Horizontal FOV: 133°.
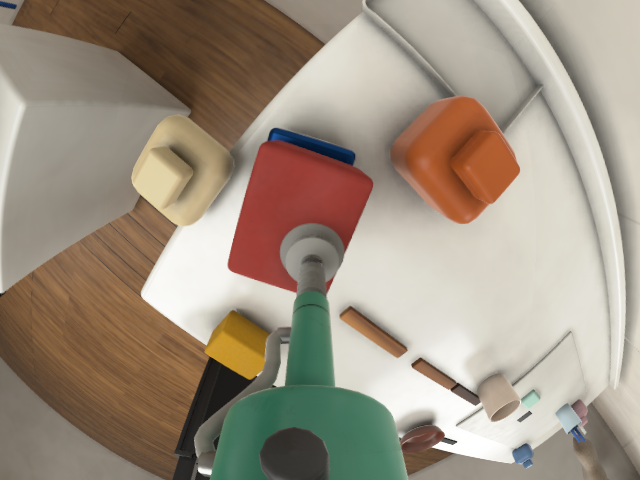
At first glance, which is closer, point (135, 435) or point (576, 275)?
point (576, 275)

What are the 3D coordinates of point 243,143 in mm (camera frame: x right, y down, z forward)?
(-83, -105, 279)

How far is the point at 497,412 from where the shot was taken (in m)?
0.41

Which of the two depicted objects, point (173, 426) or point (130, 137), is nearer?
point (130, 137)

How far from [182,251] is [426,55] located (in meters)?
0.38

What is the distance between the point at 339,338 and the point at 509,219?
29.7cm

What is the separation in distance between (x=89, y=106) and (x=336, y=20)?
0.73 m

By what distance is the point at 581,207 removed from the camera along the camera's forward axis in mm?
312

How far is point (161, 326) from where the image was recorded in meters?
1.46

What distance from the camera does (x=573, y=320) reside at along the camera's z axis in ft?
1.34

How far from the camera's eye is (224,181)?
0.26 metres

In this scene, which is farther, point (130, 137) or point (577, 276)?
point (130, 137)

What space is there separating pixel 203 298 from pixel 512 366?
608 millimetres

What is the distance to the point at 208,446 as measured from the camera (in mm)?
61

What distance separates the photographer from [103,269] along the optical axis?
130.4 cm

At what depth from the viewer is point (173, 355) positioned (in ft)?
5.09

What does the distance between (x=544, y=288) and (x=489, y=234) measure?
7.69 inches

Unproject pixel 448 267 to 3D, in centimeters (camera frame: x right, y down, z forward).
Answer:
(17.3, 3.7, 34.2)

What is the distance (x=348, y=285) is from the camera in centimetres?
34.7

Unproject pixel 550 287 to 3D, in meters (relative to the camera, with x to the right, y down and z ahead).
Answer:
(0.415, 0.086, 0.368)

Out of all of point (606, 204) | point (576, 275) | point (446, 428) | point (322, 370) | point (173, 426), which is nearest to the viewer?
point (322, 370)

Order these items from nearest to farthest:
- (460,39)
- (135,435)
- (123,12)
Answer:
(460,39) → (123,12) → (135,435)

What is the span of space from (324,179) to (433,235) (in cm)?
20.9
